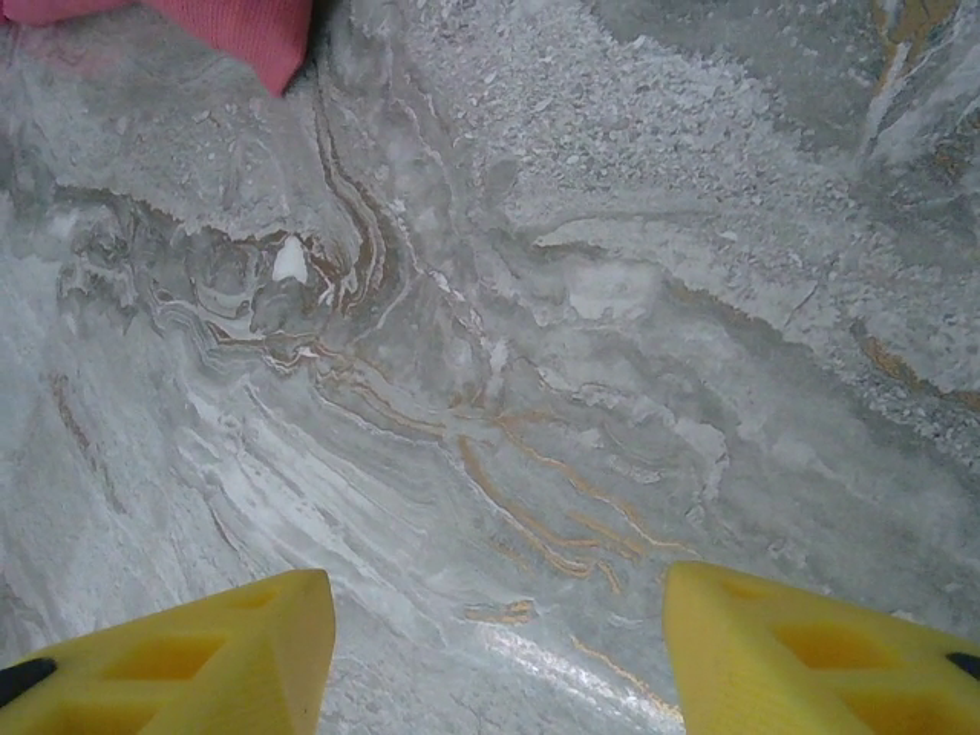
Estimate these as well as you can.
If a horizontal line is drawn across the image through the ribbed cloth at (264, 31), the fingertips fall below it.
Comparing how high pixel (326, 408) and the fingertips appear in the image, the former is higher.
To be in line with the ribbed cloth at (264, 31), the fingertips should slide 3.4 inches left.
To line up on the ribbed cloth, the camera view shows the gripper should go up.
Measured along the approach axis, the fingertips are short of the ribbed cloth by 7.3 inches.
